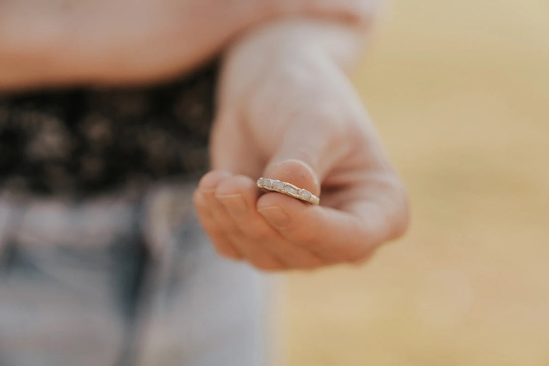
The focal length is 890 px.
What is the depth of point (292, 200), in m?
0.257
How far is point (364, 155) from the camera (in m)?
0.296
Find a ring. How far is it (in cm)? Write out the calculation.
Pixel: (287, 190)
Edges: (257, 180), (319, 200)
Apparent size = sqrt((319 - 257)^2 + (200 - 180)^2) = 65 px
Physical size: about 1.9 cm
Depth = focal length * physical size / apparent size = 890 * 1.9 / 65 = 26.0 cm
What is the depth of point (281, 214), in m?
0.257
